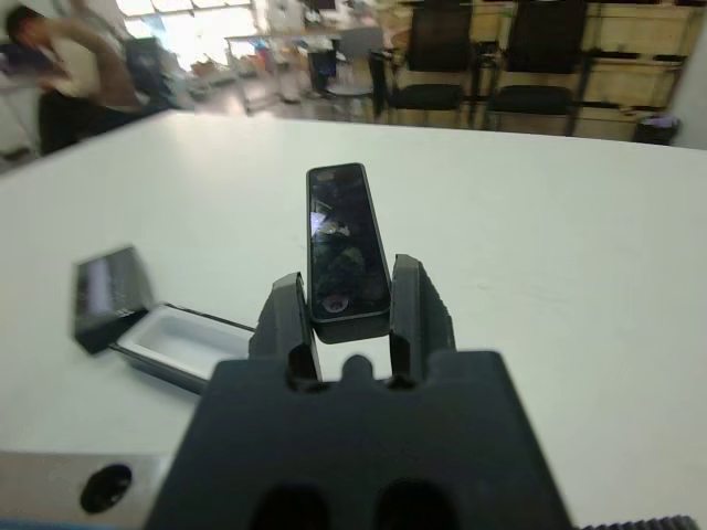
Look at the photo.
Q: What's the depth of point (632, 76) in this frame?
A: 2.23 m
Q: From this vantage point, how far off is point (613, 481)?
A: 0.17 m
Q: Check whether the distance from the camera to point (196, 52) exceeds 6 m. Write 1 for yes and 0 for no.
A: 0
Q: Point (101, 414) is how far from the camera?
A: 0.22 m
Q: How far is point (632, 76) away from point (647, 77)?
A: 0.10 m
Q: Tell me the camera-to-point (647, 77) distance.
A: 2.19 m
